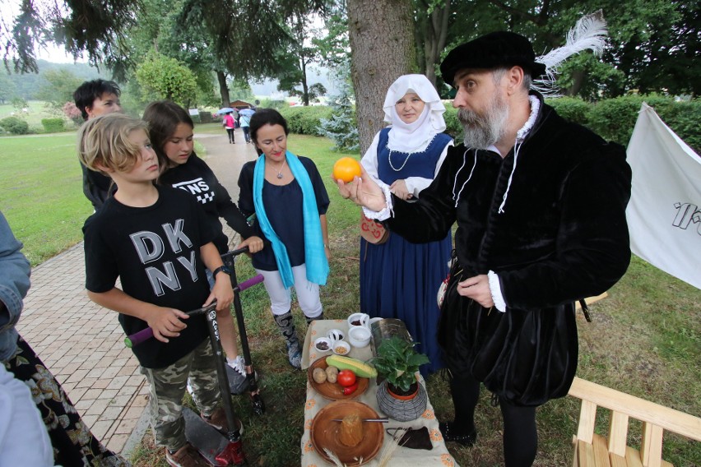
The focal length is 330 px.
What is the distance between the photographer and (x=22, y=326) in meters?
3.79

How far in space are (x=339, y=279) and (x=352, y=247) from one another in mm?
1056

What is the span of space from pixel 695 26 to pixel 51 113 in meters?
59.4

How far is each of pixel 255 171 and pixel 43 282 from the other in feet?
15.2

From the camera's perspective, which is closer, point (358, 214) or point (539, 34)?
point (358, 214)

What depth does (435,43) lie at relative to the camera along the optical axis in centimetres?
1773

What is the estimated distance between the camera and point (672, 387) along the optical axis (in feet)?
8.85

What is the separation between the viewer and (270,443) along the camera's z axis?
2320mm

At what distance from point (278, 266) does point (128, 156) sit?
1402 millimetres

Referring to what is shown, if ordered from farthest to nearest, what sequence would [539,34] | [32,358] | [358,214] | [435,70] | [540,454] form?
[435,70], [539,34], [358,214], [540,454], [32,358]

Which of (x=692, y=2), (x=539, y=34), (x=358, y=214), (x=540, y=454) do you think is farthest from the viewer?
(x=539, y=34)

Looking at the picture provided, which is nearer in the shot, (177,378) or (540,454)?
(177,378)

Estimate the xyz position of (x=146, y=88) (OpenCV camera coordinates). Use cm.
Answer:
(-1205, -859, 1975)

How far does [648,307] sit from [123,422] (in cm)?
516

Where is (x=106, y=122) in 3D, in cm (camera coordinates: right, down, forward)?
(-113, -51, 155)

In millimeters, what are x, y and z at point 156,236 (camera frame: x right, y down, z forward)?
(-973, 14, 1676)

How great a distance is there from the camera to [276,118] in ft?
8.17

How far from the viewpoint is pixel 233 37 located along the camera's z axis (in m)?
4.41

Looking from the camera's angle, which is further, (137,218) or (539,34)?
(539,34)

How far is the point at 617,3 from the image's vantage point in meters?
10.7

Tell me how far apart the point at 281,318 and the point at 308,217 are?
3.07 ft

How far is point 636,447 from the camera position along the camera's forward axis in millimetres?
2318

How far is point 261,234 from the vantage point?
2678mm
